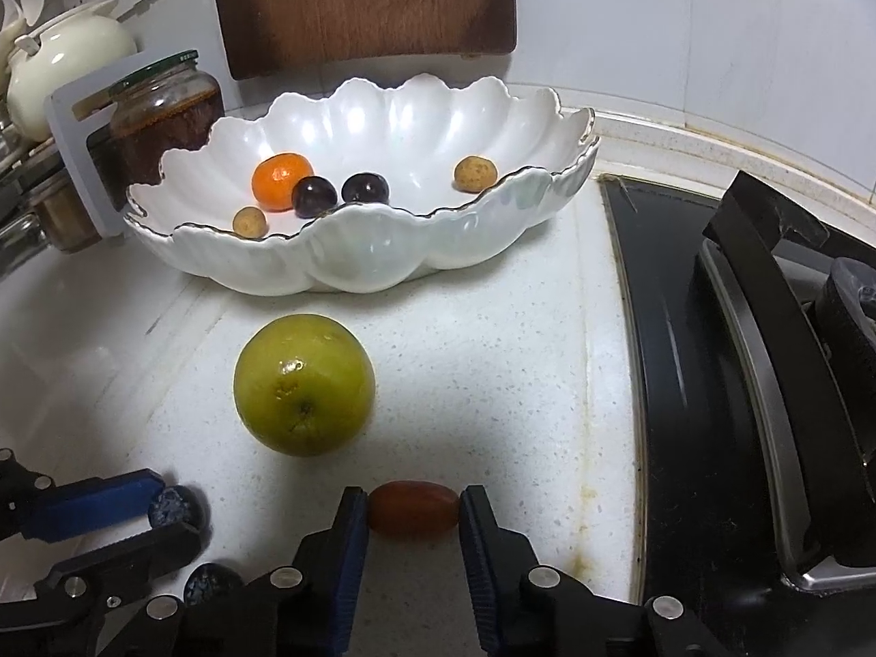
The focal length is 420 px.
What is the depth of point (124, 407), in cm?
17.7
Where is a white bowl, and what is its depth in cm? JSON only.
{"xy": [381, 256], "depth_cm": 14.9}
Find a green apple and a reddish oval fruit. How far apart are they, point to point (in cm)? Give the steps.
Green apple: pixel (303, 385), depth: about 12.3 cm
Reddish oval fruit: pixel (413, 509), depth: about 12.0 cm
Difference across the image: about 4.9 cm
Depth difference = 12.3 - 12.0 = 0.3 cm
Total distance = sqrt(difference across the image^2 + depth difference^2) = sqrt(4.9^2 + 0.3^2) = 4.9 cm
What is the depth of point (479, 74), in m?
0.289
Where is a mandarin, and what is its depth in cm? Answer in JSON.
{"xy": [280, 180], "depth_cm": 24.3}
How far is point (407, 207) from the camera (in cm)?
25.0
